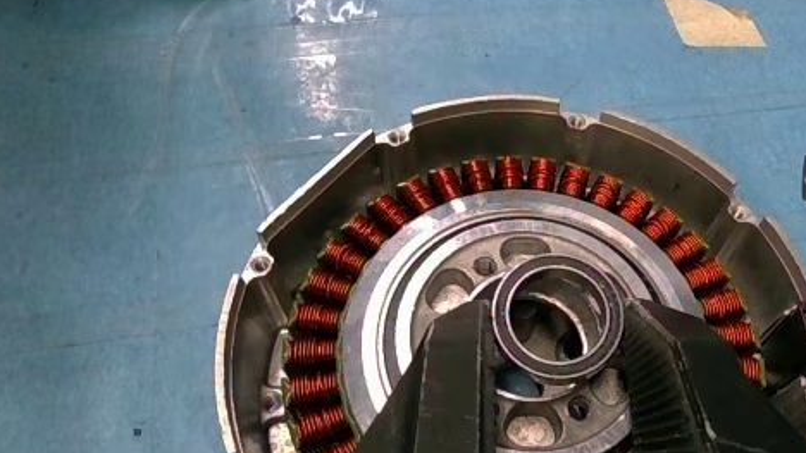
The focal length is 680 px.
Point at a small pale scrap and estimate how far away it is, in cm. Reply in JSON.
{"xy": [706, 24], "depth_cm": 19.5}
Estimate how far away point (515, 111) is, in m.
0.119
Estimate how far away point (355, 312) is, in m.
0.105
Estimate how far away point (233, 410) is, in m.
0.098
